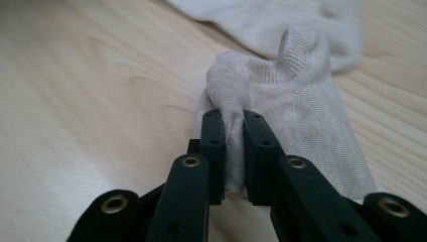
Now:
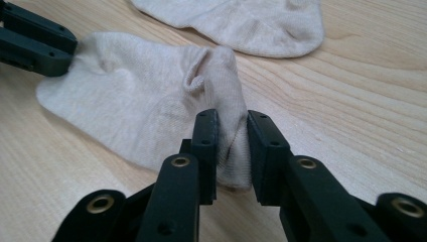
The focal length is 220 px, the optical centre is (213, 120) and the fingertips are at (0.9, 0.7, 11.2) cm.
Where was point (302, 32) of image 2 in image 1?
[336, 45]
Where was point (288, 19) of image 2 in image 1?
[322, 28]
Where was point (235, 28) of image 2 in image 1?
[261, 30]
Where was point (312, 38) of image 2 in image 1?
[347, 54]
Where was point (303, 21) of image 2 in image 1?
[339, 33]
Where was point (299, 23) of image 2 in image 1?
[334, 34]
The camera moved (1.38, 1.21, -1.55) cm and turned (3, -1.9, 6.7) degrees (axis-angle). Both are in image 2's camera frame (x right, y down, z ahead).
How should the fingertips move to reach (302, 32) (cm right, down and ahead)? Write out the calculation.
Same point in image 1: (336, 45)
Lens distortion: small
With the camera's turn undone = (336, 45) rotated by (-3, 1.9, -6.7) degrees = (334, 42)
Shift in x = 334 - 302 = 32 px
Pixels from centre = 334 - 213 = 121 px
Depth = (focal length · move right - pixels from centre · move ahead) / shift = (220 · 1.38 - 121 · (-1.55)) / 32 = (303.6 - (-187.55)) / 32 = 491.15 / 32 = 15.3 cm
Right of the camera = (x - centre x) · depth / focal length = (302 - 213) · 15.3 / 220 = 6.2 cm
Down from the camera = (y - centre y) · depth / focal length = (32 - 120) · 15.3 / 220 = -6.1 cm
Offset = (right, down, depth) - fingertips = (6.2, -6.1, 15.3) - (0.9, 0.7, 11.2) = (5.3, -6.8, 4.1) cm
Between the fingers? no
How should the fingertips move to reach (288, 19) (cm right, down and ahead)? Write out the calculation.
Same point in image 1: (322, 28)
Lens distortion: small
With the camera's turn undone = (322, 28) rotated by (-3, 1.9, -6.7) degrees = (318, 28)
Shift in x = 318 - 288 = 30 px
Pixels from centre = 318 - 213 = 105 px
Depth = (focal length · move right - pixels from centre · move ahead) / shift = (220 · 1.38 - 105 · (-1.55)) / 30 = (303.6 - (-162.75)) / 30 = 466.35 / 30 = 15.5 cm
Right of the camera = (x - centre x) · depth / focal length = (288 - 213) · 15.5 / 220 = 5.3 cm
Down from the camera = (y - centre y) · depth / focal length = (19 - 120) · 15.5 / 220 = -7.1 cm
Offset = (right, down, depth) - fingertips = (5.3, -7.1, 15.5) - (0.9, 0.7, 11.2) = (4.4, -7.8, 4.3) cm
Between the fingers? no
